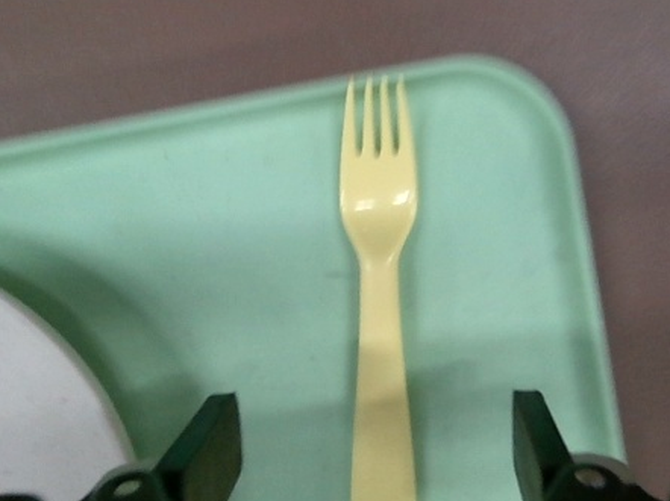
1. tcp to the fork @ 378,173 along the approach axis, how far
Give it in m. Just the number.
0.036
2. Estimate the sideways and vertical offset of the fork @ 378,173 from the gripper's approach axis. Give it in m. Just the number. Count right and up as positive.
(-0.001, 0.064)
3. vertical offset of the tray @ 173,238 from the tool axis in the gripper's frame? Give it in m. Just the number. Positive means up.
0.042
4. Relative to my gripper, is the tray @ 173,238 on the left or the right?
left
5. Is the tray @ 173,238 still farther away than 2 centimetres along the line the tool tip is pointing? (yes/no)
Yes.
